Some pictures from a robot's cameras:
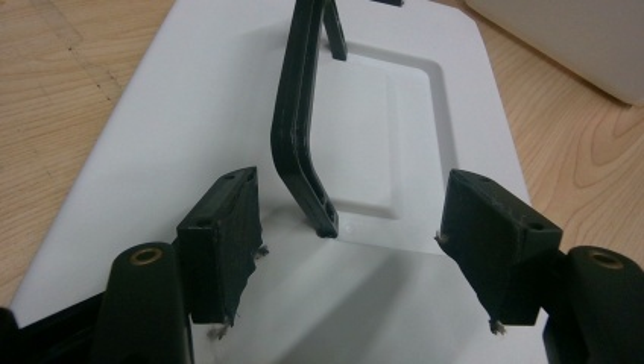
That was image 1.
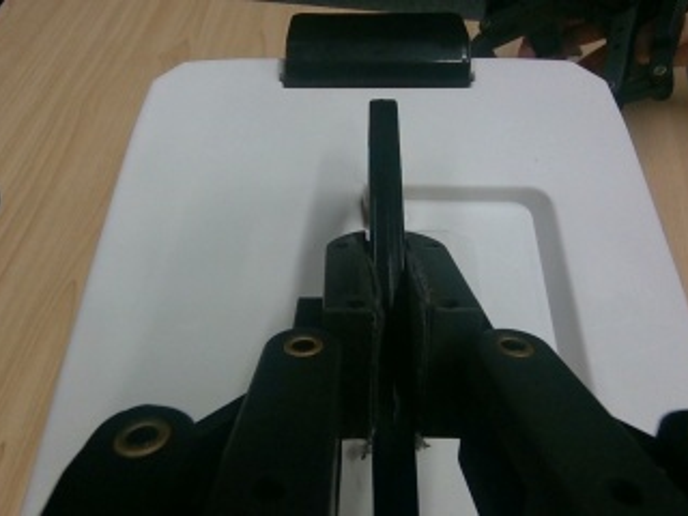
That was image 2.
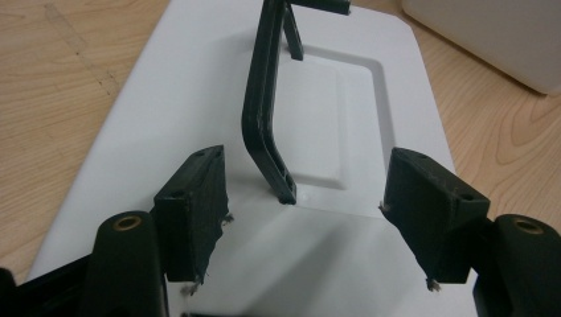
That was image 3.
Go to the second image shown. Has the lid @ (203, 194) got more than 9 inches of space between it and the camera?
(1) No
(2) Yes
(1) No
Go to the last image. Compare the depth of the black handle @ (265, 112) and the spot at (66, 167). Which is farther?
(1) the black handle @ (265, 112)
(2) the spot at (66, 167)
(2) the spot at (66, 167)
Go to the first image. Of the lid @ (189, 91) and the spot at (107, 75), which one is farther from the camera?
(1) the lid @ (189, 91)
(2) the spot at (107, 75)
(2) the spot at (107, 75)
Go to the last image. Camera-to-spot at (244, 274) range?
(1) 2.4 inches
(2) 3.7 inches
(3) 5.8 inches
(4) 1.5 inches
(2) 3.7 inches
